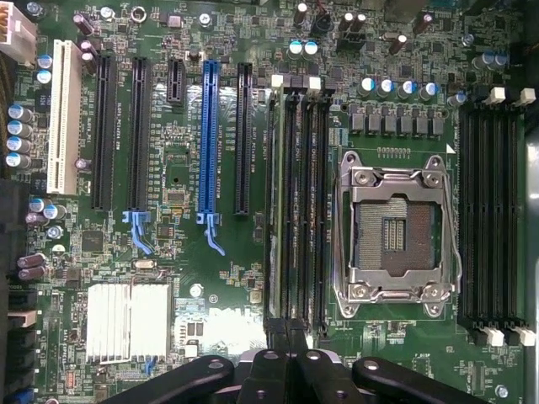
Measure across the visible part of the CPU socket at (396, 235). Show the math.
True size ≈ 8.4 cm
Opposite edges: (396, 168), (396, 302)
Apparent size = 302 - 168 = 134 px
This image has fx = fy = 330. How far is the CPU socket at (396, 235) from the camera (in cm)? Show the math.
Depth = focal length · true size / apparent size = 330 · 8.4 / 134 = 20.7 cm
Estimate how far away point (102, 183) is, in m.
0.193
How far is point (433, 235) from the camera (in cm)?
21.0
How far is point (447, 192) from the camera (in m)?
0.210
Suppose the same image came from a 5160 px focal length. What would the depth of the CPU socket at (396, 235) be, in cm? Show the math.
Depth = focal length · true size / apparent size = 5160 · 8.4 / 134 = 323.5 cm
